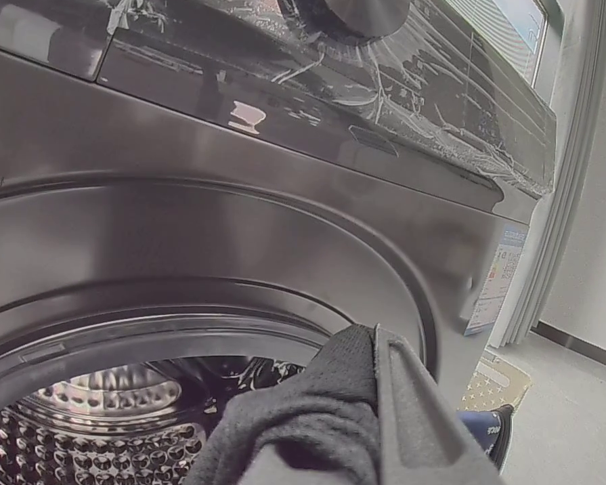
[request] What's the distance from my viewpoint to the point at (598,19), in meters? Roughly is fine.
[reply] 1.39
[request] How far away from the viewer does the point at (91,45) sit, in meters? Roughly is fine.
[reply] 0.10
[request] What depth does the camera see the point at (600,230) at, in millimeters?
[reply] 1734
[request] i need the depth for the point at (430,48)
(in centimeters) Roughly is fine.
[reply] 17
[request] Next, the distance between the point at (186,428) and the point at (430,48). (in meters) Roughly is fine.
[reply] 0.61
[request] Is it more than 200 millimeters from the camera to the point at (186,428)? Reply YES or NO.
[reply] YES
